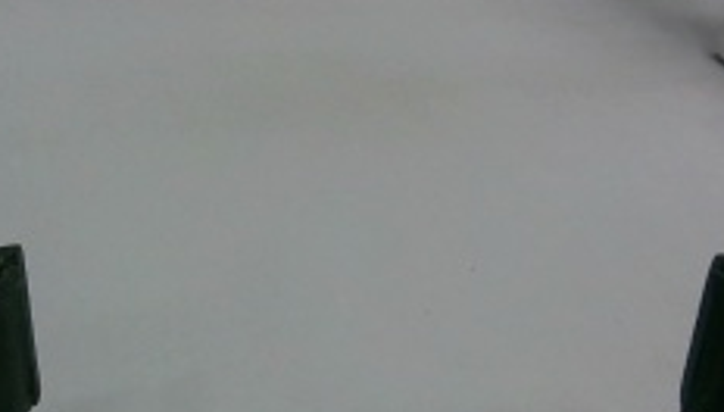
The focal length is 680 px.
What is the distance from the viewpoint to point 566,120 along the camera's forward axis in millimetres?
334

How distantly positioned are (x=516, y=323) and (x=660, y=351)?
48 mm

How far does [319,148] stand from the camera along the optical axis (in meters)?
0.262

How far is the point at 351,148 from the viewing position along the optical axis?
10.52 inches

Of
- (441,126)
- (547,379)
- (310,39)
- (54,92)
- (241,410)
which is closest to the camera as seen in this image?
(241,410)

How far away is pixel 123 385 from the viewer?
0.520ft

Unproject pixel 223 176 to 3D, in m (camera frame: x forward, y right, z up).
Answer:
(0.233, -0.048, 0.010)

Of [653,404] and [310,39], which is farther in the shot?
[310,39]

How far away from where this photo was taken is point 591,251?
0.255 metres

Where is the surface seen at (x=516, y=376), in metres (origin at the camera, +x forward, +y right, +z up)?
(0.196, 0.044, -0.049)

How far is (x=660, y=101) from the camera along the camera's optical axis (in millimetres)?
380

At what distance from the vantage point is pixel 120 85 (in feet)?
0.854

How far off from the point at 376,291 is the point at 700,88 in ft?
0.945

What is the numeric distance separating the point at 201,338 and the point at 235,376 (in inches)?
0.58

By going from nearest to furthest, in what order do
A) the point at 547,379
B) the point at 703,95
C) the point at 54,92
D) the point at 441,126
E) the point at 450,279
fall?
the point at 547,379 < the point at 450,279 < the point at 54,92 < the point at 441,126 < the point at 703,95

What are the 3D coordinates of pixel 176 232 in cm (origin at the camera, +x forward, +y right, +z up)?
(20.6, -5.8, -0.8)

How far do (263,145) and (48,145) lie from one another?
0.076 metres

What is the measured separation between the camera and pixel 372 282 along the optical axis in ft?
0.693

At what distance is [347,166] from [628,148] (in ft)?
0.479

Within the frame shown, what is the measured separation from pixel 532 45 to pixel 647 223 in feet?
0.507

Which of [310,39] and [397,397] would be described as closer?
[397,397]

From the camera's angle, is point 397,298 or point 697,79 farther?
point 697,79

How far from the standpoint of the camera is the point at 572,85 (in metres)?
0.369
